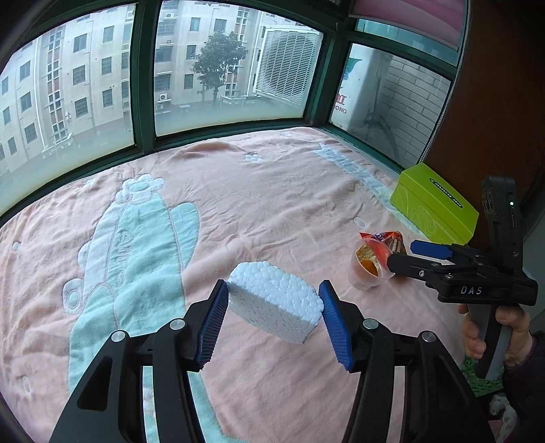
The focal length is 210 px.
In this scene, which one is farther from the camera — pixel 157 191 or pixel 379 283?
pixel 157 191

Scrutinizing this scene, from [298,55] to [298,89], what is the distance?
0.462ft

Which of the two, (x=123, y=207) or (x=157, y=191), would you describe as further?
(x=157, y=191)

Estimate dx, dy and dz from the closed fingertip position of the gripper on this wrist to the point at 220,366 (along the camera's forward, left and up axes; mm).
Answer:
(41, 50, -98)

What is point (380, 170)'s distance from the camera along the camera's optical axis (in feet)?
1.805

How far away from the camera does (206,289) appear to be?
228 mm

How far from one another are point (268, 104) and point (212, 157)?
0.338 meters

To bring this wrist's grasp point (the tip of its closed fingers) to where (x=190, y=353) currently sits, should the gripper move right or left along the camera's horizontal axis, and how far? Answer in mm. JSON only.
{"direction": "left", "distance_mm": 28}

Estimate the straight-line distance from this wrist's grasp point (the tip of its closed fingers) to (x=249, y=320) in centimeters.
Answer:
4.0

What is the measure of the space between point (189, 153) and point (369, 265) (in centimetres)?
41.8

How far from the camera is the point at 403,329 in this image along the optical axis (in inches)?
8.65

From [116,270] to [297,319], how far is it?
24.4cm

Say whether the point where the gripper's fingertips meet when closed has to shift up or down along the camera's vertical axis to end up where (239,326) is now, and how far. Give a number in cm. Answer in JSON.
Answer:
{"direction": "down", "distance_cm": 6.6}

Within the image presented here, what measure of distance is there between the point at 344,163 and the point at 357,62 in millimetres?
648

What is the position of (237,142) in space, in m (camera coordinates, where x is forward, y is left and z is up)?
(0.502, 0.089, 0.229)

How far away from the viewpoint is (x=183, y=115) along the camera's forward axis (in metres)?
0.455

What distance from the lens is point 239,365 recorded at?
17.6 centimetres

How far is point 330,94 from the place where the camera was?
661mm

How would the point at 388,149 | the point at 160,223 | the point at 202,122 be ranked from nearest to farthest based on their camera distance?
the point at 160,223
the point at 202,122
the point at 388,149

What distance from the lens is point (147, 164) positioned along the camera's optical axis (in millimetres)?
381

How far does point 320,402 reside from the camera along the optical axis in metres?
0.154

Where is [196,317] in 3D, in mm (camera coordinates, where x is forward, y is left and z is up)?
(79, 32, -36)

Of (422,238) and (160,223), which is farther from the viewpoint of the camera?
(422,238)

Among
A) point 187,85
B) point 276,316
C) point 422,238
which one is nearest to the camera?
point 276,316

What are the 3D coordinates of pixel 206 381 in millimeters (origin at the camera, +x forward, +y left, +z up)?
(157, 63, -144)

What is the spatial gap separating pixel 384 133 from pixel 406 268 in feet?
3.810

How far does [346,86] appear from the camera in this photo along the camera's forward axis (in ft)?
2.577
